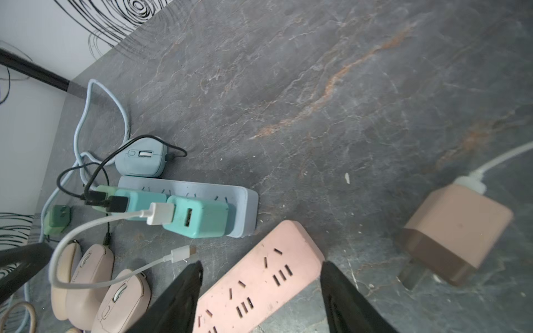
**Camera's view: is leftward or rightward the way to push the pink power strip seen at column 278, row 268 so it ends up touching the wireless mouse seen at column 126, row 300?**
leftward

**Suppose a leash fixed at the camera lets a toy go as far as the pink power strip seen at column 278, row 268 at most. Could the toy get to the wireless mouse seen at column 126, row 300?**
no

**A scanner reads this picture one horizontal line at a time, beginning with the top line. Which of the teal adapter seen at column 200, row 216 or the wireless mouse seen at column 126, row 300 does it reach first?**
the teal adapter

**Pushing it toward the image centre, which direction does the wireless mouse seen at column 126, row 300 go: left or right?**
right

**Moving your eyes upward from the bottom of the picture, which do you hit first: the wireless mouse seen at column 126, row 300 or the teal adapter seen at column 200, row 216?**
the wireless mouse

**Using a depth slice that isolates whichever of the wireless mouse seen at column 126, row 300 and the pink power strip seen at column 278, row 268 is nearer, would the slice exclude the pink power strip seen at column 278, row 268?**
no

